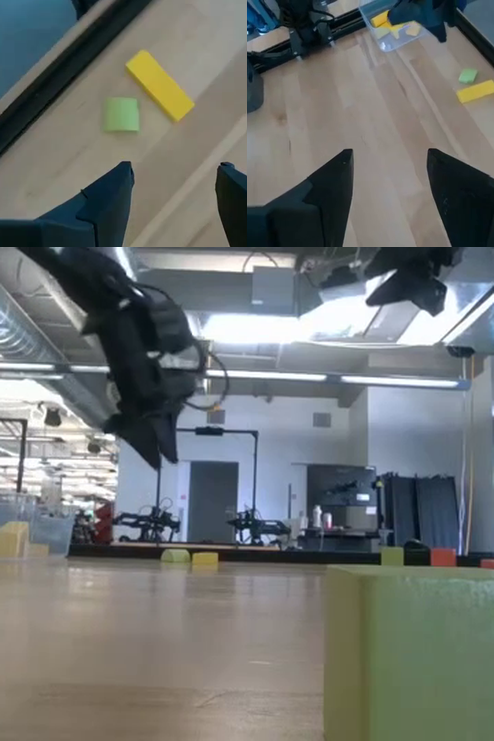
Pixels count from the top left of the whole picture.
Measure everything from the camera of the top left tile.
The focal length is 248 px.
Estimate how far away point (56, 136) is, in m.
0.233
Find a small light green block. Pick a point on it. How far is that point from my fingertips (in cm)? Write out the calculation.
Where the fingertips would meet: pixel (173, 174), depth: about 11.0 cm
Small light green block: pixel (122, 114), depth: about 23.1 cm
Forward = object depth - fingertip depth = 23.1 - 11.0 = 12.1 cm
Right of the fingertips: about -3.7 cm
Down from the fingertips: about -3.5 cm
Total distance = sqrt(forward^2 + right^2 + down^2) = sqrt(12.1^2 + (-3.7)^2 + (-3.5)^2) = 13.1 cm
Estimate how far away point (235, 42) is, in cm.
25.8
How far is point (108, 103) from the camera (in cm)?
23.2
